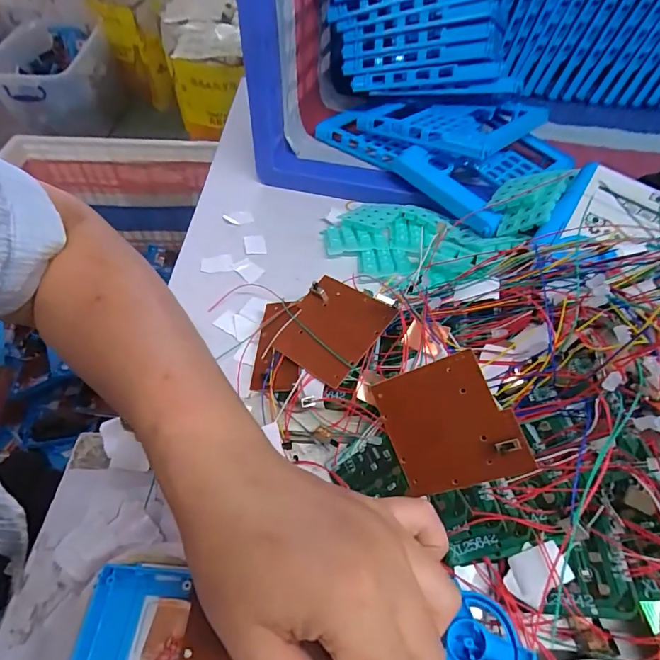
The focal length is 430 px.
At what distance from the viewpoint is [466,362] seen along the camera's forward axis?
0.243m

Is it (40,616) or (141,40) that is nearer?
(40,616)

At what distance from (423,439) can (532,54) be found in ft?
1.927

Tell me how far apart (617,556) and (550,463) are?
0.060 metres

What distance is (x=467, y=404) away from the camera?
0.245 meters

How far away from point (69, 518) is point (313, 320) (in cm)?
20.8

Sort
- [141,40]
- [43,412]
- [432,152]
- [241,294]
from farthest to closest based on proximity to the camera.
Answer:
[141,40] → [43,412] → [432,152] → [241,294]

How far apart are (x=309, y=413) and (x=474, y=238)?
23.9 cm

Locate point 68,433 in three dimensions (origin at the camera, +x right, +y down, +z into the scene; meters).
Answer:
(-0.525, 0.207, 0.863)

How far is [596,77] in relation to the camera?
58.3 cm

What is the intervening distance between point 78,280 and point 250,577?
0.646 feet

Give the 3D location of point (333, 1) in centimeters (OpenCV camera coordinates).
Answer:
(0.4, -37.6, 49.3)

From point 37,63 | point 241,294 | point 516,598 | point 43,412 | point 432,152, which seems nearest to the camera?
point 516,598

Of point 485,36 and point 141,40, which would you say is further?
point 141,40

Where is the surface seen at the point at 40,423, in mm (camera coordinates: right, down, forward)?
(-591, 190, 878)

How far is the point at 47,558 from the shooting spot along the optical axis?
26.4cm

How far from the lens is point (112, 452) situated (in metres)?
0.305

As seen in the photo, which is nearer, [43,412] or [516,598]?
[516,598]

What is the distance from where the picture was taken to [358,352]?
11.56 inches

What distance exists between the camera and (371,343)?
29.6 cm

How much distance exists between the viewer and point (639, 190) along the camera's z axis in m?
0.364

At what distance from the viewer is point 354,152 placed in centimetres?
50.0

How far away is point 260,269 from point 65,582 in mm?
272
